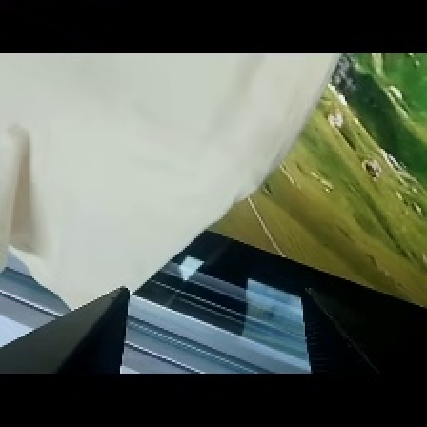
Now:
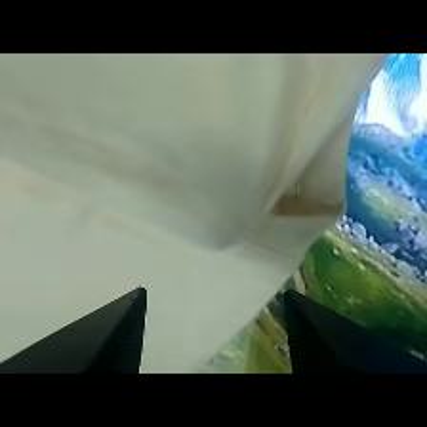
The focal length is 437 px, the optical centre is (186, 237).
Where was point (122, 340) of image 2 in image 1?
on the gripper
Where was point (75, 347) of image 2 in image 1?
on the gripper
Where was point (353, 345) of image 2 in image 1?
on the gripper
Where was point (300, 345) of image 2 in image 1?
on the gripper
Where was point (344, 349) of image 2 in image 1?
on the gripper
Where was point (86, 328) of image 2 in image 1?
on the gripper
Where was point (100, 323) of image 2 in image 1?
on the gripper
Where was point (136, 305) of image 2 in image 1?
on the gripper
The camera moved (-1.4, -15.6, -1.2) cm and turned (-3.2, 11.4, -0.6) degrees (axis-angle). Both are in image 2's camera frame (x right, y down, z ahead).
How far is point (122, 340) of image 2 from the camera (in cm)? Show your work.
Same point in image 1: it moves with the camera, so can't triangulate
Estimated depth ≈ 14.4 cm
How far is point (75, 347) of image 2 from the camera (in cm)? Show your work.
Same point in image 1: it moves with the camera, so can't triangulate
Estimated depth ≈ 11.4 cm
